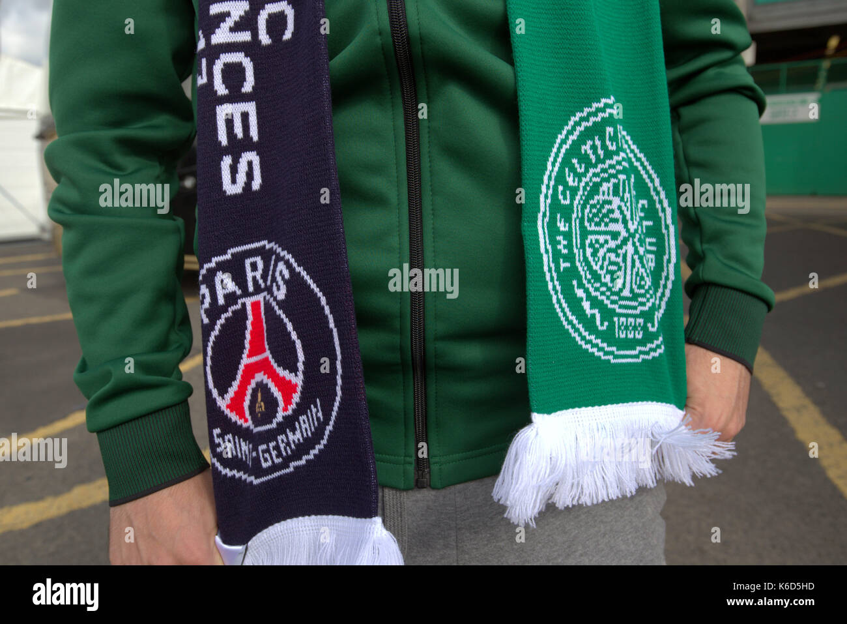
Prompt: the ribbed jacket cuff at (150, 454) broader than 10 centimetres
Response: no

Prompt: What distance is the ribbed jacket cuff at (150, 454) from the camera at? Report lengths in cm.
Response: The ribbed jacket cuff at (150, 454) lies at roughly 57.0 centimetres from the camera.

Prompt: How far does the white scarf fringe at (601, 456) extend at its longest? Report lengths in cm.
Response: The estimate for the length of the white scarf fringe at (601, 456) is 17.5 centimetres.

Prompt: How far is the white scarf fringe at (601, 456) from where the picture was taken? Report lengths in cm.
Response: From the lens, the white scarf fringe at (601, 456) is about 57.5 centimetres away.

